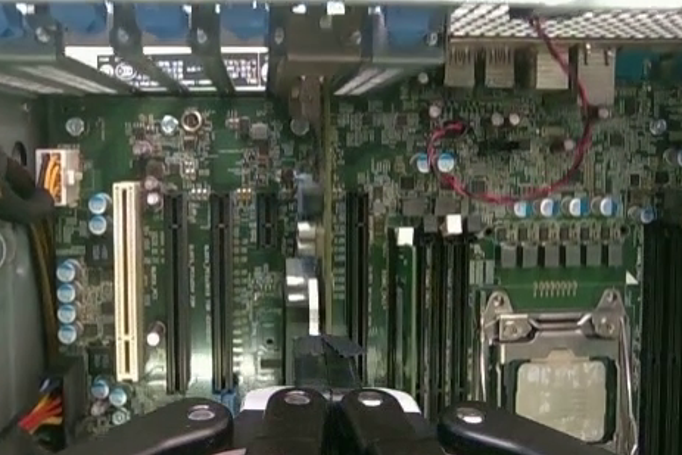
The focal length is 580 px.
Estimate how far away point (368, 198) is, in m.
0.262
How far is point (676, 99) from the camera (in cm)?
27.4
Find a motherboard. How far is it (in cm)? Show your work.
Position in the image: (479, 264)
Edge pixels: (55, 246), (648, 251)
Size in the image = sqrt((648 - 55)**2 + (251 - 246)**2) = 593 px
True size ~ 27.7 cm
Depth = focal length * true size / size in the image = 580 * 27.7 / 593 = 27.1 cm
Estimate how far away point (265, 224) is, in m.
0.256
